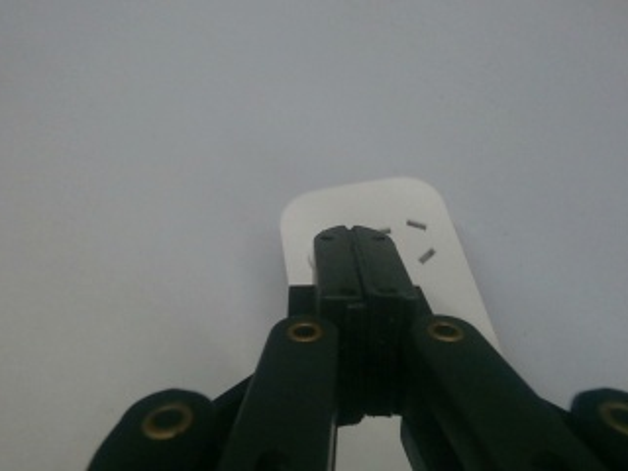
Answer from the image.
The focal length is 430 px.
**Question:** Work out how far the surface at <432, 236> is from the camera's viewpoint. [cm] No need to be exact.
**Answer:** 16cm.

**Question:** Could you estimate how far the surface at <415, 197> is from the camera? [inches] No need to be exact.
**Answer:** 7in.

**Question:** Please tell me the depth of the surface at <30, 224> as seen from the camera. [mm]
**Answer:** 201mm.

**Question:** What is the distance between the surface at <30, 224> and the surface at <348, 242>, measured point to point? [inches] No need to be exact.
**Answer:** 7in.

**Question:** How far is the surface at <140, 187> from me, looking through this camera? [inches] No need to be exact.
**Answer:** 8in.

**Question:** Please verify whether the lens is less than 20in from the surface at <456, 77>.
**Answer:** Yep.

